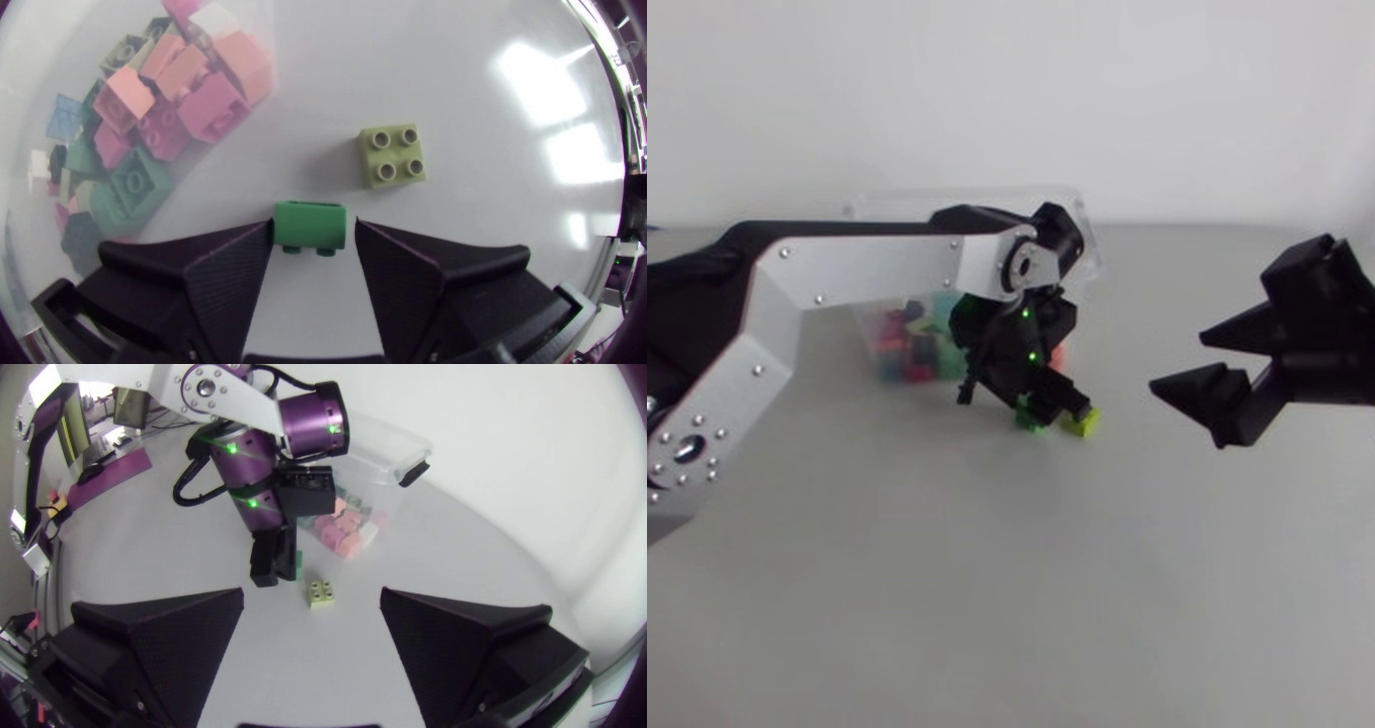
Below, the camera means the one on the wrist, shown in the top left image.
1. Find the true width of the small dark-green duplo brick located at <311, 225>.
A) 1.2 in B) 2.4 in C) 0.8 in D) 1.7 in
C) 0.8 in
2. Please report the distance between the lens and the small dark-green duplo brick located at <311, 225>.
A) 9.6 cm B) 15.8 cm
A) 9.6 cm
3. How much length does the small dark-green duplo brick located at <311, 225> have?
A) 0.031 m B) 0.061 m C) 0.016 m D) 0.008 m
A) 0.031 m
